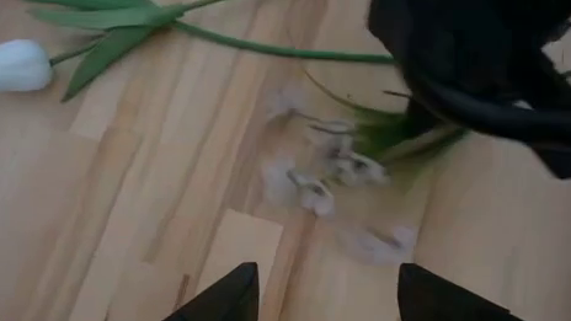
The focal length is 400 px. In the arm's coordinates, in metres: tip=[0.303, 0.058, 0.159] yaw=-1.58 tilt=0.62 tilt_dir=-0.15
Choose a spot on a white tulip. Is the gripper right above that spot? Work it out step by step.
White tulip: at (9, 68)
Going straight down, the gripper lands at: (290, 308)
Gap right in the picture ≈ -0.181 m
Gap up in the picture ≈ 0.146 m
Picture right, in the arm's axes = (cos(yaw), sin(yaw)) = (cos(-1.58), sin(-1.58)) = (-0.009, -1.000)
Picture up, in the arm's axes = (-sin(yaw), cos(yaw)) = (1.000, -0.009)
Move = gap right · picture right + gap up · picture up = -0.181 · (-0.009, -1.000) + 0.146 · (1.000, -0.009) = (0.148, 0.180) m
Target = tip + move = (0.303, 0.058) + (0.148, 0.180) = (0.451, 0.238) m
Length of the move = √(0.148² + 0.180²) = 0.233 m
Lined up (within 0.02 m)? 0.233 ≥ 0.02, so no
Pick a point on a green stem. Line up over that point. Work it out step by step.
Green stem: at (236, 43)
Going straight down, the gripper lands at: (290, 308)
Gap right in the picture ≈ -0.042 m
Gap up in the picture ≈ 0.192 m
Picture right, in the arm's axes = (cos(yaw), sin(yaw)) = (cos(-1.58), sin(-1.58)) = (-0.009, -1.000)
Picture up, in the arm's axes = (-sin(yaw), cos(yaw)) = (1.000, -0.009)
Move = gap right · picture right + gap up · picture up = -0.042 · (-0.009, -1.000) + 0.192 · (1.000, -0.009) = (0.192, 0.040) m
Target = tip + move = (0.303, 0.058) + (0.192, 0.040) = (0.495, 0.098) m
Length of the move = √(0.192² + 0.040²) = 0.196 m
Already lined up (within 0.02 m)? 0.196 ≥ 0.02, so no
